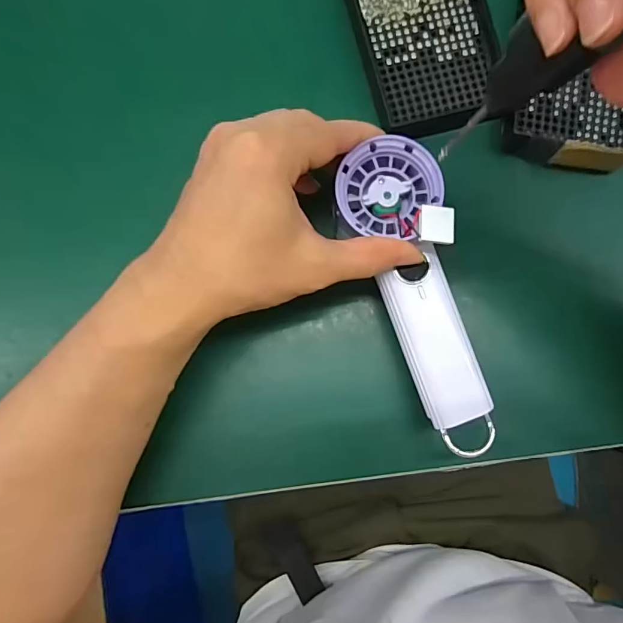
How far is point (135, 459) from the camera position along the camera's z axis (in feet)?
0.875

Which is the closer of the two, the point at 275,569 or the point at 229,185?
the point at 229,185

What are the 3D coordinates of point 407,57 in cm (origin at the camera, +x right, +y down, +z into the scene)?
(6.9, -17.4, 31.7)

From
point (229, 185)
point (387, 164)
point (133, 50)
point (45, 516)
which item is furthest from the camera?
point (133, 50)

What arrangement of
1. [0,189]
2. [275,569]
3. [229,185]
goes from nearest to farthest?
[229,185], [0,189], [275,569]

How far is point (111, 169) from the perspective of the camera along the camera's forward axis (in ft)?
1.512

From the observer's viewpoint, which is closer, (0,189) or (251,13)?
(0,189)

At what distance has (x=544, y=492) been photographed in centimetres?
46.6

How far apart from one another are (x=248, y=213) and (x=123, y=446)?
0.475 feet

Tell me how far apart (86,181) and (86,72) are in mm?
104

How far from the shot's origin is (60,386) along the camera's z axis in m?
0.227

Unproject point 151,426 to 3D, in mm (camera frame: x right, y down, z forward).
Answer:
(-90, 67, 260)

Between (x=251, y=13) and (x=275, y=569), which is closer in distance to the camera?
(x=275, y=569)

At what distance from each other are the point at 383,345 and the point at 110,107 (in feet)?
1.182

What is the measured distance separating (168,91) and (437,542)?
1.751 feet

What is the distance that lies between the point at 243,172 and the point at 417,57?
187 millimetres

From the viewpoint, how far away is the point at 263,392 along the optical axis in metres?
0.312

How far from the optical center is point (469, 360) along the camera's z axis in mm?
263

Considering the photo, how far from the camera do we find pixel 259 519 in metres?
0.461

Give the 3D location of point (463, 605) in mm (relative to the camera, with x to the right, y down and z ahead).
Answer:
(119, 231, 322)

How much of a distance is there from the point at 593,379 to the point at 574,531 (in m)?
0.208

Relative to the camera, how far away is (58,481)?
0.747ft

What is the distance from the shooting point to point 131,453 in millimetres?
260
